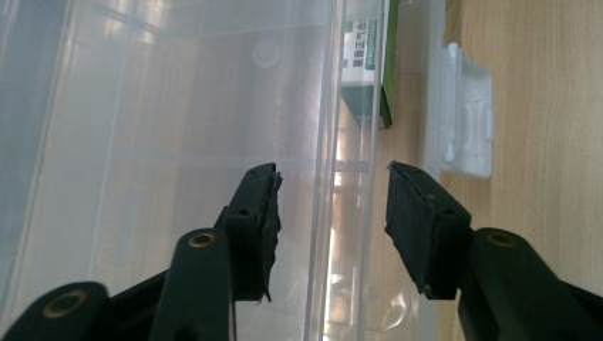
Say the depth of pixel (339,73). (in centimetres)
18.5 centimetres.
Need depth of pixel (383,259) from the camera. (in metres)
0.247 metres.
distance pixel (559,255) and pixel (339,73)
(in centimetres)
19.6 centimetres.
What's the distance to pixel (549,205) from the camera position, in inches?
8.5 inches.
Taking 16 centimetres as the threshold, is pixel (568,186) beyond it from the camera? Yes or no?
Yes.
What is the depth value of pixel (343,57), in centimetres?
18.1 centimetres.
